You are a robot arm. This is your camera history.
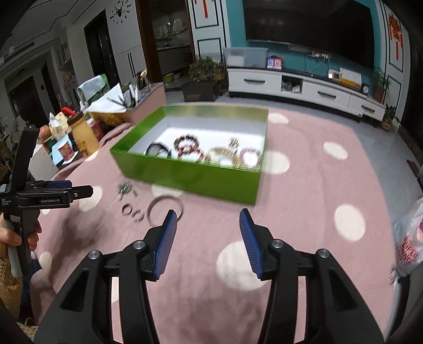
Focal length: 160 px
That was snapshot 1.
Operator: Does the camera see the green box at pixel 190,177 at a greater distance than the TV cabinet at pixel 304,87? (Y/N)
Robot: N
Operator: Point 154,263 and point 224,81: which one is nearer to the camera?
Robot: Point 154,263
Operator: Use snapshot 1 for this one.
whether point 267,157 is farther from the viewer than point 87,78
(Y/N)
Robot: N
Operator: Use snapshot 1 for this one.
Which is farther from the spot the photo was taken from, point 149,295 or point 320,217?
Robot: Point 320,217
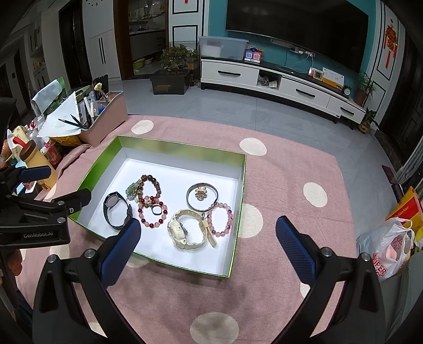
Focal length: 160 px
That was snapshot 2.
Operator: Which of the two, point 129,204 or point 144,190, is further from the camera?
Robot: Point 144,190
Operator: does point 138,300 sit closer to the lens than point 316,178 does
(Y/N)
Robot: Y
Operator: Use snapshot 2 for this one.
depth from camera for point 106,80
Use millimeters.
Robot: 396 millimetres
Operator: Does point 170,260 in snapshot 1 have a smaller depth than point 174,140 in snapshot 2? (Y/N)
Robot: Y
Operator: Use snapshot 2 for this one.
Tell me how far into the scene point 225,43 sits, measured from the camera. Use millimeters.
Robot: 1241 millimetres
